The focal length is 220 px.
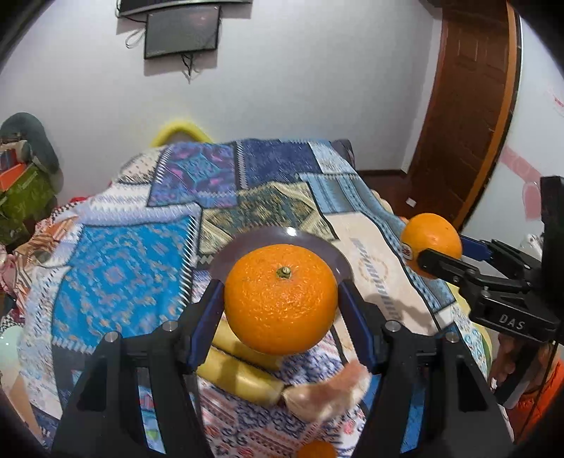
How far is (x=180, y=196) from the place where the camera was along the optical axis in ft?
1.31

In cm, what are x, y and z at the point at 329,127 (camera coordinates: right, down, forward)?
(34.6, -73.4, 145.3)

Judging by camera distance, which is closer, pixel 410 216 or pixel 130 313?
pixel 130 313

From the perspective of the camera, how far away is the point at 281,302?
0.09m

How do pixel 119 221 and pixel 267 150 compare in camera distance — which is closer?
pixel 119 221

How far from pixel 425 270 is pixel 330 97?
149.3 centimetres

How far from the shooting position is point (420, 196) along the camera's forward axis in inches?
72.94

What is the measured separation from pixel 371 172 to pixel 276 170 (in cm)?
170.3

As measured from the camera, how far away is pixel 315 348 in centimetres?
22.4

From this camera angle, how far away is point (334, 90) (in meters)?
1.26

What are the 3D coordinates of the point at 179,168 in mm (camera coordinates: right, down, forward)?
(-239, -135, 451)

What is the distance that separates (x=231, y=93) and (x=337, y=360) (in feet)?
4.32

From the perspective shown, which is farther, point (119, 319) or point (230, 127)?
point (230, 127)

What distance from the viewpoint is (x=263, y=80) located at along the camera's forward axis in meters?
1.08

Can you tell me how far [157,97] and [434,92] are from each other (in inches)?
88.61

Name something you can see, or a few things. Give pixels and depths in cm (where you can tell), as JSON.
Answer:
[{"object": "plate", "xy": [335, 259], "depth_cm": 32.3}, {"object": "orange sleeve", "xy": [543, 400]}]

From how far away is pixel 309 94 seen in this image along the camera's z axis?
122.8 cm

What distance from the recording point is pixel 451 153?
4.691 feet
